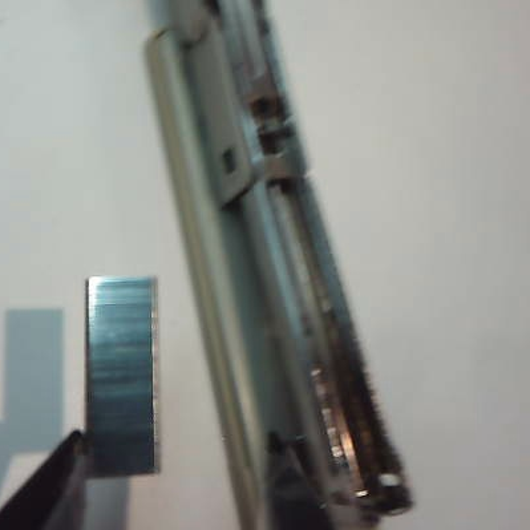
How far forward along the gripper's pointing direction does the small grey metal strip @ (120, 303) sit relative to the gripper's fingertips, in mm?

25

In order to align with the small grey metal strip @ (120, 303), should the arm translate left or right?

left

